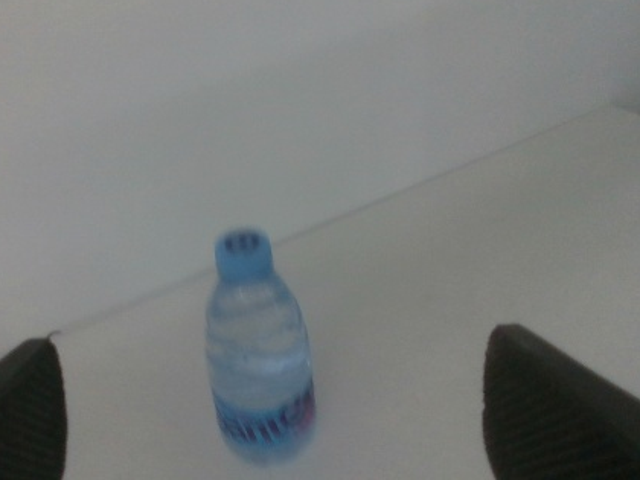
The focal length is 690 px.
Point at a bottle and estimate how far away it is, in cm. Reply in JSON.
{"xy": [258, 351], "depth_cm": 38.1}
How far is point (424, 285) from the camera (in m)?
0.563
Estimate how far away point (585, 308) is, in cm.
52.1
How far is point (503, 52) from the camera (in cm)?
66.1
